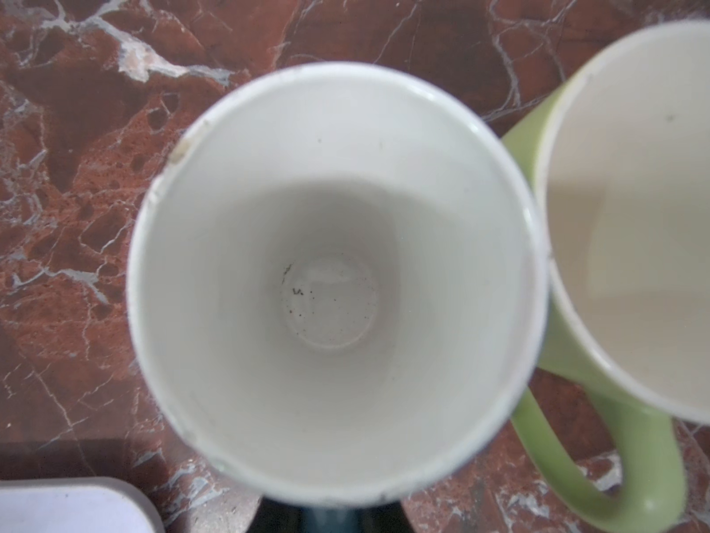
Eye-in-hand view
How far is the green mug seen at x=657, y=221 from me, looking through this camera? No need to be exact.
118 millimeters
Tell me the distance from the camera to pixel x=91, y=248. No need to be exact.
149 millimeters
What is the depth value of pixel x=82, y=85? No need to be exact.
154 millimeters
How far into the scene is pixel x=57, y=269, counting from the camera? No need to be exact.
145 millimeters
Depth of pixel x=42, y=175 from the viewer? No need to be exact.
148 millimeters
Depth of pixel x=680, y=321 from the viewer? No need to be exact.
104 millimeters
Estimate depth: pixel x=71, y=515. No need to be exact.
134 millimeters
